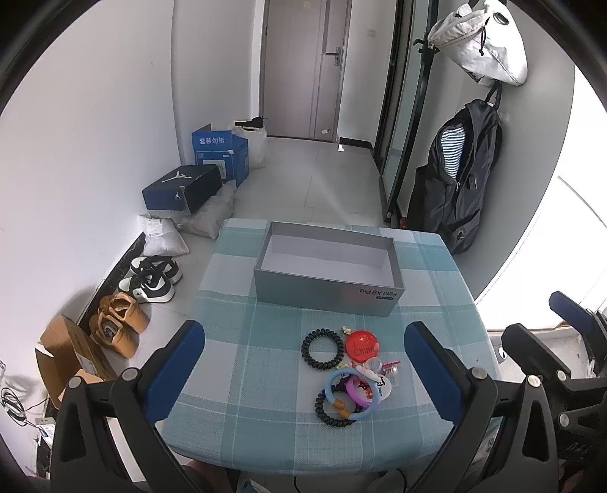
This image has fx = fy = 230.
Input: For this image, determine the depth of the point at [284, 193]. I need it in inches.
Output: Roughly 53.7 in from the viewpoint.
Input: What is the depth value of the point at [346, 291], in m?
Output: Close to 0.268 m.
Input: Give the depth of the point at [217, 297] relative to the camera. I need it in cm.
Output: Somewhere near 30.0 cm.
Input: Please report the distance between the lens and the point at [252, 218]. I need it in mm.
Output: About 1158 mm from the camera.
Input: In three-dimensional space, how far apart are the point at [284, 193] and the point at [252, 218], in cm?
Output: That's roughly 31.2 cm.
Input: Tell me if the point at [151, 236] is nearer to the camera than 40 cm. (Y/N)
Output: N
